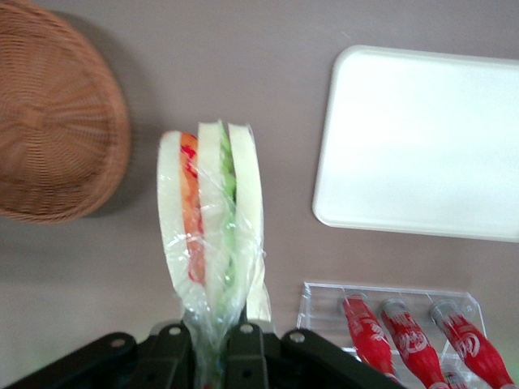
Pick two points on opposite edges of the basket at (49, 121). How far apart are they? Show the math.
Real size ≈ 26.1 cm
Edge pixels: (65, 21), (65, 220)
Size in pixels = 220 − 21 = 199 px
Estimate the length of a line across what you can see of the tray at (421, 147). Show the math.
Real size ≈ 27.5 cm
Edge pixels: (414, 233), (430, 53)
Size in pixels = √((430 − 414)² + (233 − 53)²) = 181 px
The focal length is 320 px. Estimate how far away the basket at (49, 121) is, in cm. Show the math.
Distance from the camera = focal length × real size / size in pixels = 320 × 26.1 / 199 = 42.0 cm
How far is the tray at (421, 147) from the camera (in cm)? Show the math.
Distance from the camera = focal length × real size / size in pixels = 320 × 27.5 / 181 = 48.6 cm
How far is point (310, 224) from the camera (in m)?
0.523
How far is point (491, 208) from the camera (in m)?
0.509
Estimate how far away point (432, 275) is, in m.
0.558
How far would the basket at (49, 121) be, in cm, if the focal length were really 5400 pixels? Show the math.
Distance from the camera = focal length × real size / size in pixels = 5400 × 26.1 / 199 = 708.2 cm
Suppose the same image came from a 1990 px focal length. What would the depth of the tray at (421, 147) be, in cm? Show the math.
Distance from the camera = focal length × real size / size in pixels = 1990 × 27.5 / 181 = 302.3 cm
